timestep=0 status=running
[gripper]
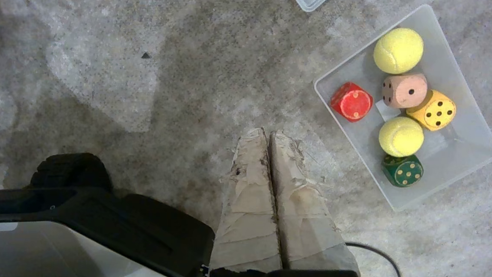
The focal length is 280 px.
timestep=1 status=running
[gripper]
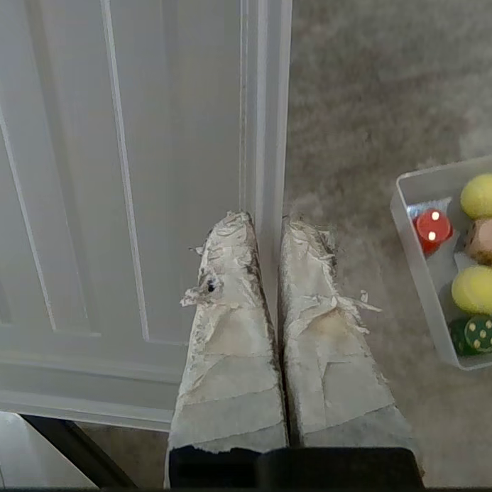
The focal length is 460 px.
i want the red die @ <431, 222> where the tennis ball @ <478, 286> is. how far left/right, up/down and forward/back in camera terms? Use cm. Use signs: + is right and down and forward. (+5.1, +8.5, -2.4)
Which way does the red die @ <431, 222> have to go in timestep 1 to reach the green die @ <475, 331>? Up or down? down
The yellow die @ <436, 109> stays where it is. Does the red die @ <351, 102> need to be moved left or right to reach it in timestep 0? right
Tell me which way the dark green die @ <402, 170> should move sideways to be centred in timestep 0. left
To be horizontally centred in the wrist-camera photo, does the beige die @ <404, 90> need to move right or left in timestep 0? left
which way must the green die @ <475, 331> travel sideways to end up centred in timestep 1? left
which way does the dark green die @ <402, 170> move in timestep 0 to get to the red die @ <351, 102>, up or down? up
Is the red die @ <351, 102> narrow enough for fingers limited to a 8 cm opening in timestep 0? yes
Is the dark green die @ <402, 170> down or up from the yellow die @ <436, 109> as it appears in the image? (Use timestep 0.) down
